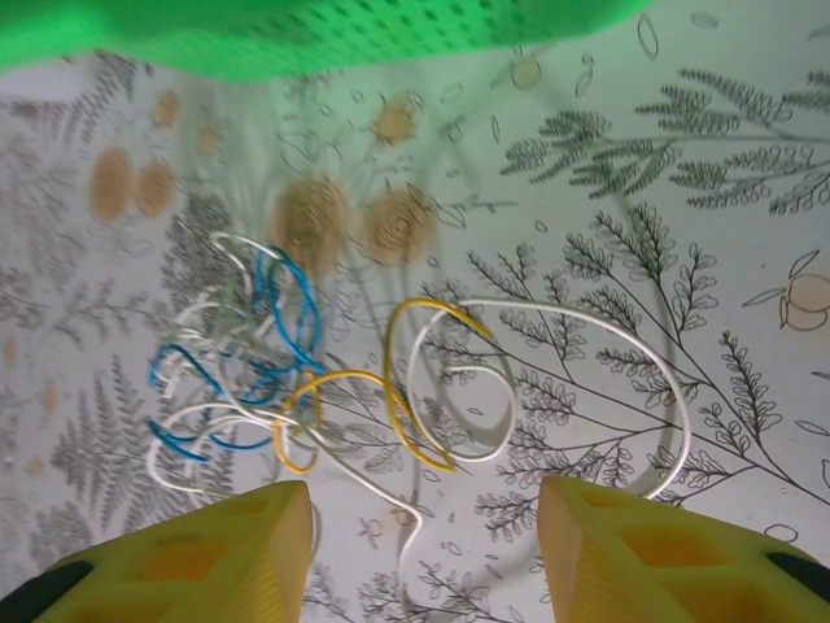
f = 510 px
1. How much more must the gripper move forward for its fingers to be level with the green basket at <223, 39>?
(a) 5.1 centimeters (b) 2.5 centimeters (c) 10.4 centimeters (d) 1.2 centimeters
c
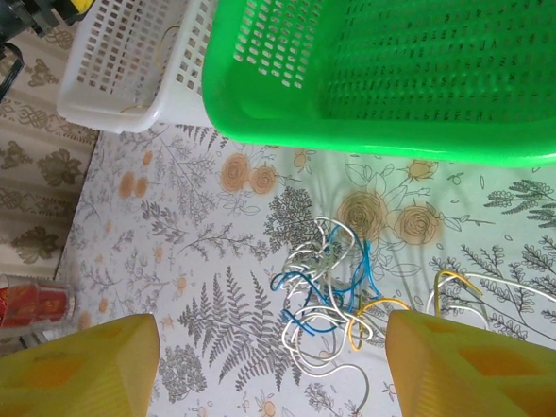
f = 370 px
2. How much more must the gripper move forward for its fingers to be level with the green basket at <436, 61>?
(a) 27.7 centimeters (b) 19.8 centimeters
b
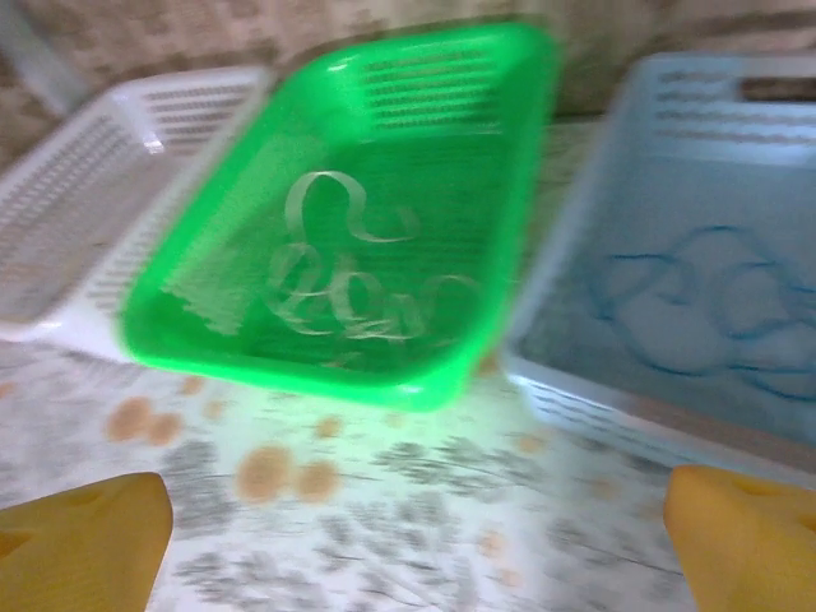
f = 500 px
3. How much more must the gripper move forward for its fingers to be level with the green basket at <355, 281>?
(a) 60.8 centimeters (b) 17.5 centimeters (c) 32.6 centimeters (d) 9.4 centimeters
c
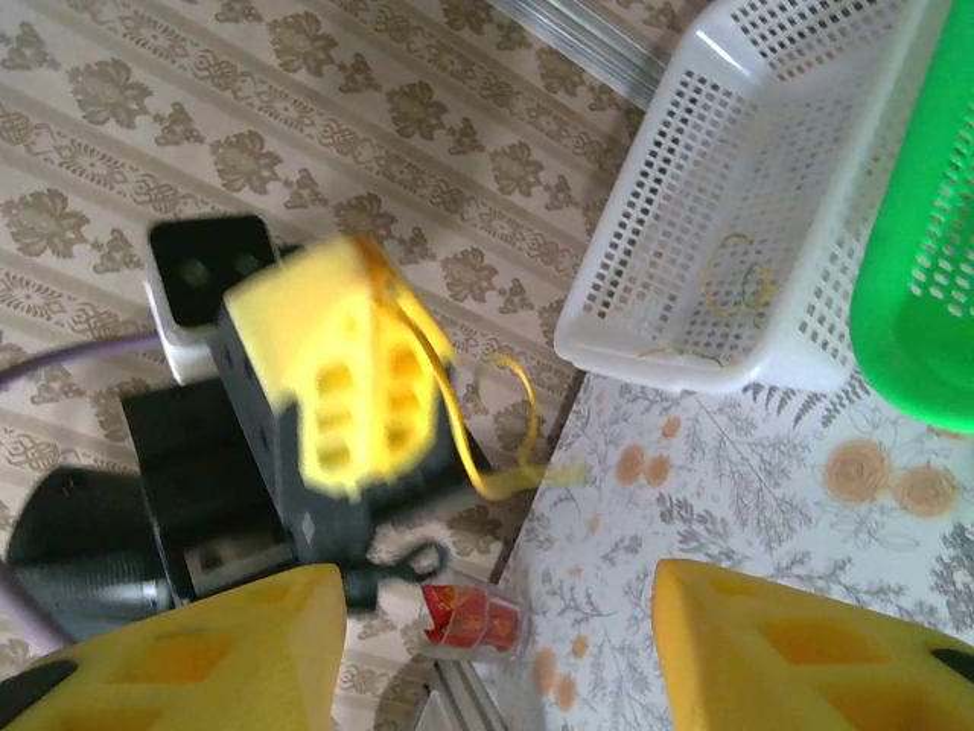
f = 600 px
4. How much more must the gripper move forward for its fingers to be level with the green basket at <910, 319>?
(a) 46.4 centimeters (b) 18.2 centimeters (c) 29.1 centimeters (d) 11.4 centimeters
b
